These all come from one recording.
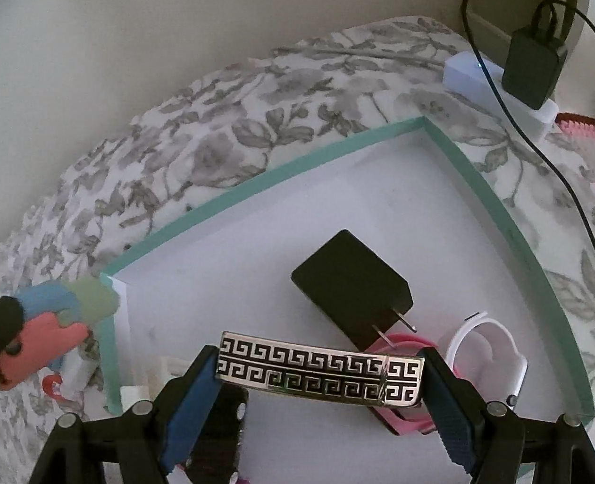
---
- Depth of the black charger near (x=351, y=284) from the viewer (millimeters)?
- 137mm
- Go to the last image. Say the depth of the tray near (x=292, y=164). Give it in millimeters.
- 197mm
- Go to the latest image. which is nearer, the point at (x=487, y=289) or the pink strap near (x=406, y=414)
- The pink strap near (x=406, y=414)
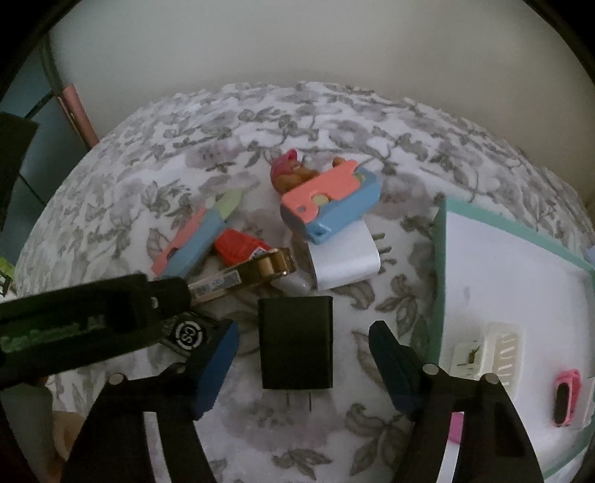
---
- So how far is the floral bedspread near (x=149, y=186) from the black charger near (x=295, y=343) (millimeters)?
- 263mm
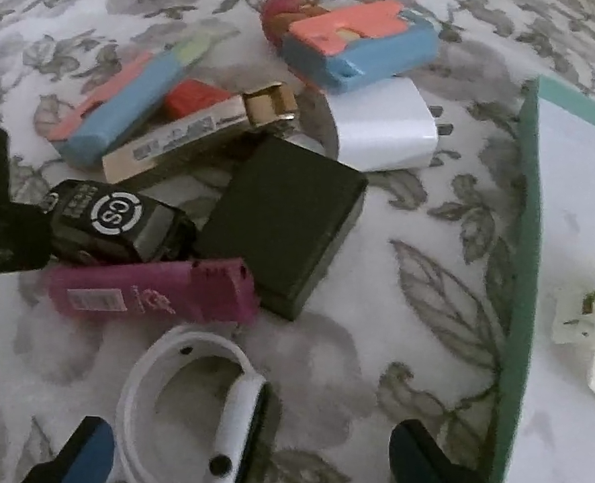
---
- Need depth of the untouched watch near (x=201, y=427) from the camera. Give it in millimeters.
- 122mm
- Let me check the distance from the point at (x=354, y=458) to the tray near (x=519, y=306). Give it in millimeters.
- 80mm
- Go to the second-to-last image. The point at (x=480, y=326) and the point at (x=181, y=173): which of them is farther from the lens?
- The point at (x=181, y=173)
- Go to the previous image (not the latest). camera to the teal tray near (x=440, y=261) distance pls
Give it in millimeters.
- 138mm
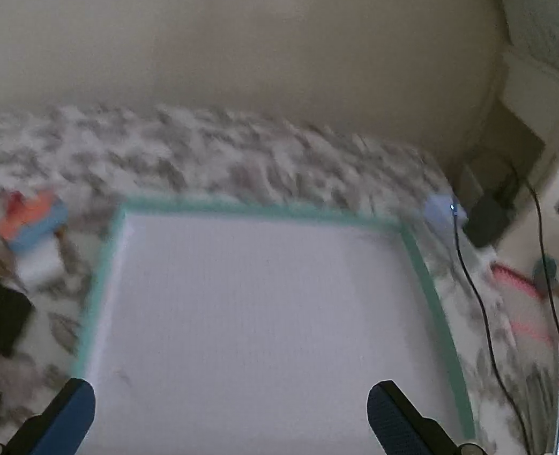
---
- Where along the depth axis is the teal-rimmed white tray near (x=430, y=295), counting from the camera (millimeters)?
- 288mm
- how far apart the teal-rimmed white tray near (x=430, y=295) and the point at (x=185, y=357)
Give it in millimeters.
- 227mm
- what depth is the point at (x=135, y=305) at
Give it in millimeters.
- 243mm
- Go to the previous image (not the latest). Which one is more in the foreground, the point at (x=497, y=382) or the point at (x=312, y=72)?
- The point at (x=497, y=382)
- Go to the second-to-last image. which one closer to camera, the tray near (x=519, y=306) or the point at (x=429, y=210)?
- The tray near (x=519, y=306)
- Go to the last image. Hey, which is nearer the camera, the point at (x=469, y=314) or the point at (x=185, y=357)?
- The point at (x=185, y=357)
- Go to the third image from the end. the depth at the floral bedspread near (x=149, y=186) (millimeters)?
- 232mm
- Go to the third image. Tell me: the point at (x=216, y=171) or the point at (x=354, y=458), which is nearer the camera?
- The point at (x=354, y=458)
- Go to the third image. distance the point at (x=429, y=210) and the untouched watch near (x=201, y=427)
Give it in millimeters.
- 121mm
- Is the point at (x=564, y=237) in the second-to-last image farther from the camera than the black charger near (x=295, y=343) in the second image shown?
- Yep
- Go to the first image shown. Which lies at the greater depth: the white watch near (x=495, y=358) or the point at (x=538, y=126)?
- The point at (x=538, y=126)
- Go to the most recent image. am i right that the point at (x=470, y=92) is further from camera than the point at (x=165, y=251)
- Yep
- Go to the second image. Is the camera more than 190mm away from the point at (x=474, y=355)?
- Nope
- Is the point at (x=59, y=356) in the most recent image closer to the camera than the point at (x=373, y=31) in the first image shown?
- Yep
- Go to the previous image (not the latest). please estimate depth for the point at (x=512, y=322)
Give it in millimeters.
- 140mm
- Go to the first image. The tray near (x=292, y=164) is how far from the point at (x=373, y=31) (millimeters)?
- 293mm
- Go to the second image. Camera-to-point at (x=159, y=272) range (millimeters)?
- 143mm
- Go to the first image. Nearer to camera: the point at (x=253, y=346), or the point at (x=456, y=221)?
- The point at (x=253, y=346)
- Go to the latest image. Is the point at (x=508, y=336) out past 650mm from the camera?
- Nope
